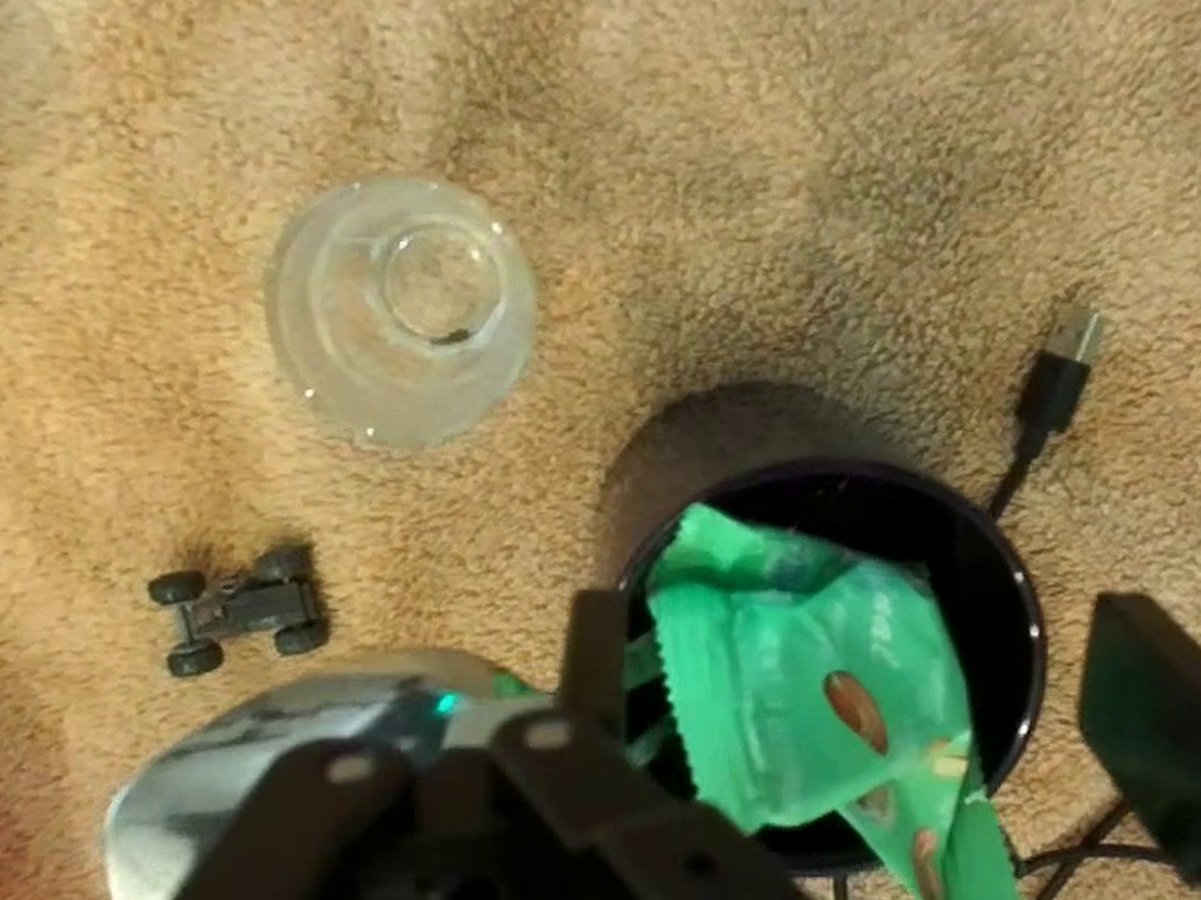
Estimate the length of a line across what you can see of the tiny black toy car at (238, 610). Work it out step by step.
True size ≈ 3.4 cm
Endpoints: (178, 624), (319, 592)
Size in the image = sqrt((319 - 178)^2 + (624 - 592)^2) = 145 px
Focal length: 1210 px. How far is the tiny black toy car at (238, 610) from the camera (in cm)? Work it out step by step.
Distance from the camera = focal length * true size / size in the image = 1210 * 3.4 / 145 = 28.4 cm
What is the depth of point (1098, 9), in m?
0.276
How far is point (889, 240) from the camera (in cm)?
28.3
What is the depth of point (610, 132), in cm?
27.9
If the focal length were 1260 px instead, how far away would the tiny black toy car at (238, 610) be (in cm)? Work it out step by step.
Distance from the camera = focal length * true size / size in the image = 1260 * 3.4 / 145 = 29.5 cm
